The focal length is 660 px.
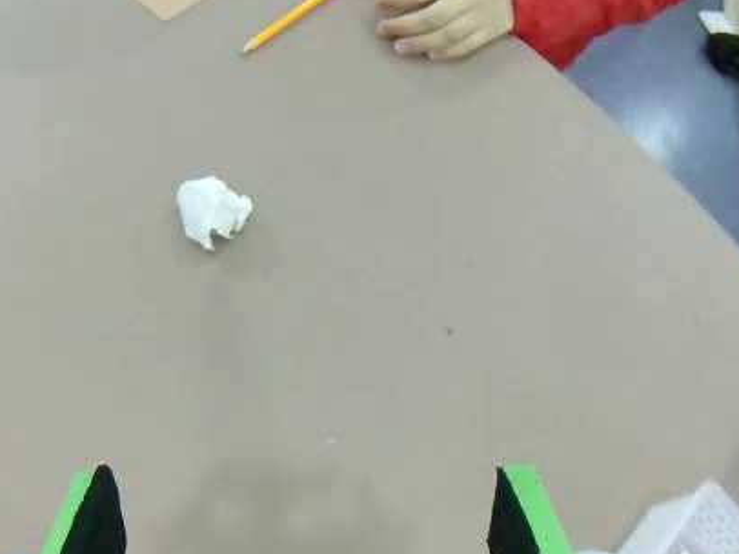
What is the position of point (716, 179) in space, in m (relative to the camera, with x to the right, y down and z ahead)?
(0.979, -0.278, 1.676)

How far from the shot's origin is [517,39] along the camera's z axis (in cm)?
56.8

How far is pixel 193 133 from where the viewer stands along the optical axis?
0.49m

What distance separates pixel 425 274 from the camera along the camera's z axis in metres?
0.47

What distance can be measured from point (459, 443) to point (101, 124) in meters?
0.36

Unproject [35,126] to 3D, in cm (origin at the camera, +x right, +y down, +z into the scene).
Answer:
(-26.4, -12.2, 47.1)

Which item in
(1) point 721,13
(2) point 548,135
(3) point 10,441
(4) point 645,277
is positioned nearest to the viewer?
(3) point 10,441

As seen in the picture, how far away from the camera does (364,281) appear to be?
465 mm

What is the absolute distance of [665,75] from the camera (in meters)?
1.78

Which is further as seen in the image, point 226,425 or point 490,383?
point 490,383

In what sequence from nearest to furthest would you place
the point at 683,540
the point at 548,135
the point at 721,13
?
the point at 683,540, the point at 548,135, the point at 721,13

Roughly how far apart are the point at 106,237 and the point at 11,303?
0.08 m

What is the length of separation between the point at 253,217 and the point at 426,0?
235 millimetres

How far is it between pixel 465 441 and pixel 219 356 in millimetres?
175

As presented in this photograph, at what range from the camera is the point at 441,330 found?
1.511ft

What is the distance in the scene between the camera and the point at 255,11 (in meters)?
0.54

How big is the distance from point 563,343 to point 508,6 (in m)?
0.29

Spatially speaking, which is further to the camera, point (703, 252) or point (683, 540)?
point (703, 252)

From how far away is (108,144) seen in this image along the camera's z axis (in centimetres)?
47.4

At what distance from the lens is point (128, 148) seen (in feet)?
1.56

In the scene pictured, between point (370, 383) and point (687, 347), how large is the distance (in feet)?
0.85

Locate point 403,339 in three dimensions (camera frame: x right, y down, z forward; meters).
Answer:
(0.023, 0.043, 0.454)

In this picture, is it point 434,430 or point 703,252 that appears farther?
point 703,252
